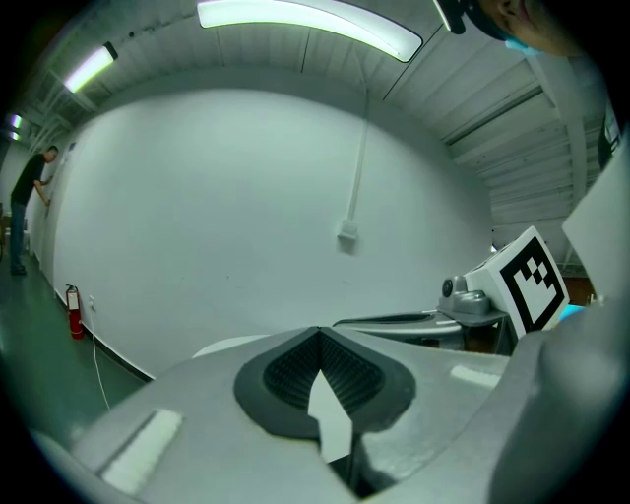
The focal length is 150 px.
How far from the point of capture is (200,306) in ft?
1.93

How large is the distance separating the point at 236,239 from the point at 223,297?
0.28 m

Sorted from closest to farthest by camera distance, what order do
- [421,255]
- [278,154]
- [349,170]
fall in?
1. [278,154]
2. [349,170]
3. [421,255]

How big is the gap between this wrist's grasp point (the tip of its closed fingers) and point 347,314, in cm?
69.6

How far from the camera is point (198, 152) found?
58.1 centimetres

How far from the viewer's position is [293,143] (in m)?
0.68

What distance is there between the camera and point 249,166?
0.64m

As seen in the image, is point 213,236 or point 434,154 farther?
point 434,154

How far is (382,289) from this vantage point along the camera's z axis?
778 millimetres

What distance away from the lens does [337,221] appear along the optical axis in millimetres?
727

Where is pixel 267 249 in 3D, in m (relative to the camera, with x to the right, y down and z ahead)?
(-0.223, -0.019, 0.660)

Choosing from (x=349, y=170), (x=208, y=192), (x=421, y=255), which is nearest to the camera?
(x=208, y=192)

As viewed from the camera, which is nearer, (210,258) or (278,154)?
(210,258)

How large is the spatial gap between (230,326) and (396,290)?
90.8 cm

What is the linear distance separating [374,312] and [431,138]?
1.53 metres

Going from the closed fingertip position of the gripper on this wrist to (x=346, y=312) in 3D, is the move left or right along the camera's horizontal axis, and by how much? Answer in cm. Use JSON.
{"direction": "right", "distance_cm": 14.8}

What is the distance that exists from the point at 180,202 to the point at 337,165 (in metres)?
0.84

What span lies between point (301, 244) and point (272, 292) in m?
0.27

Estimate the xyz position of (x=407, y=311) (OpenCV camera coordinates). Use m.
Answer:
(0.574, 0.365, 0.817)

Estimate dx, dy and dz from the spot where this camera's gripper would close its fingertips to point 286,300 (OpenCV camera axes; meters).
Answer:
(-0.144, 0.168, 0.564)

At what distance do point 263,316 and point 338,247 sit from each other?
1.613ft

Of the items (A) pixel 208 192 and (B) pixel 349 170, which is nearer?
(A) pixel 208 192

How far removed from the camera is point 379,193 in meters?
0.78

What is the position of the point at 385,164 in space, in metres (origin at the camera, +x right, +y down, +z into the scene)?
(0.431, -0.554, 0.793)

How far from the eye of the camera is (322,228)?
712 mm

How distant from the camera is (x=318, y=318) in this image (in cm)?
70.3

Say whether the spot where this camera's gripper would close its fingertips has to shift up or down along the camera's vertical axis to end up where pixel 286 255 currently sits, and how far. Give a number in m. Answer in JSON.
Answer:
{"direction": "up", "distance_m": 0.046}
